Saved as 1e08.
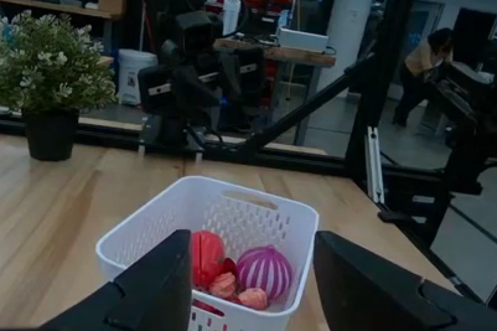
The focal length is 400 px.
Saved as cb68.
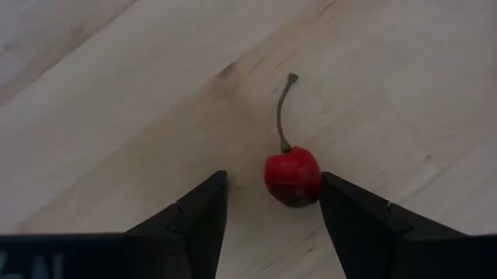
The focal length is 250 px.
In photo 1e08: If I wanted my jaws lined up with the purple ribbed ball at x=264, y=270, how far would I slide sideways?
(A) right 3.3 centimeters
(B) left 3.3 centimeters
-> A
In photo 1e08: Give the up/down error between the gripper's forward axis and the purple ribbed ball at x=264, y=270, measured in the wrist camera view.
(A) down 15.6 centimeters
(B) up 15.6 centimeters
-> A
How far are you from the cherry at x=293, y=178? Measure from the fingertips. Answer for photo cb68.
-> 1.2 centimeters
